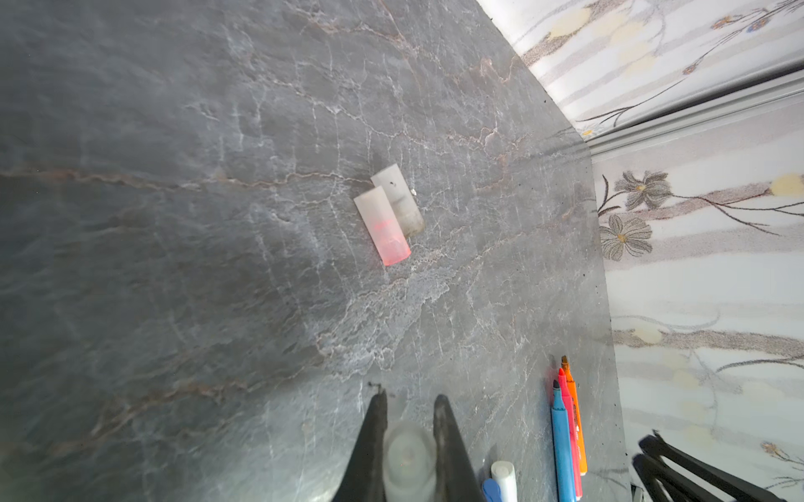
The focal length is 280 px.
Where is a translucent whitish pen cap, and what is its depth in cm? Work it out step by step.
Position in the image: (409, 457)
Opposite edges: (383, 461), (435, 461)
Size in pixels = 435 − 383 = 52 px
True size ≈ 1.2 cm
Depth = focal length × true size ÷ size in pixels = 280 × 1.2 ÷ 52 = 6.5 cm
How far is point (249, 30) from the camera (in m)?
0.109
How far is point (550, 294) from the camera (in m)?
0.327
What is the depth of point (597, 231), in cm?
56.4
